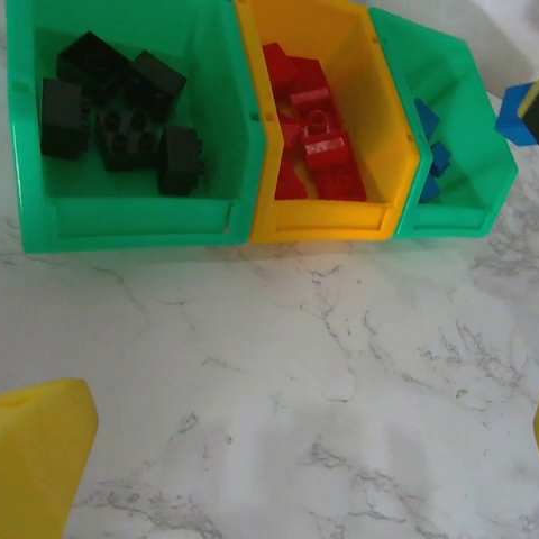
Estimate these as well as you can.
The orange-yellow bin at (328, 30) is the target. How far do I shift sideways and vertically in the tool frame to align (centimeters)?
0.7 to the right, 6.5 up

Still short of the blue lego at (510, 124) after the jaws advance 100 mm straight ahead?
yes

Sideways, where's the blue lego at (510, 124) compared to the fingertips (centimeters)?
12.1 to the right

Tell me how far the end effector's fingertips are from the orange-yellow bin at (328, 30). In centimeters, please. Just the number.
33.1

